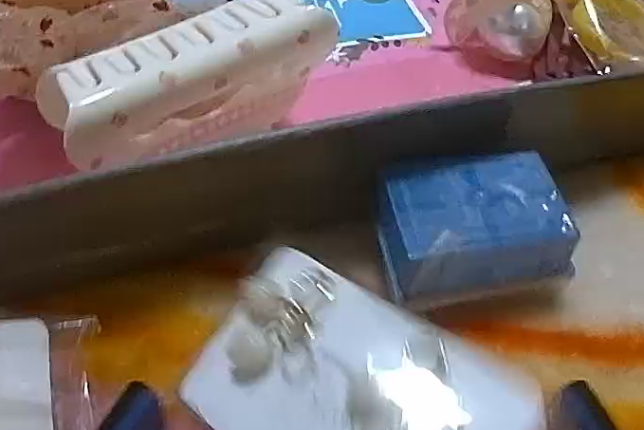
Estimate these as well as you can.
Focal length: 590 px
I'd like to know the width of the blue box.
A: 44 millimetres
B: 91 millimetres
A
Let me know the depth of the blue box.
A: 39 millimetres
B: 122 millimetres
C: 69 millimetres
B
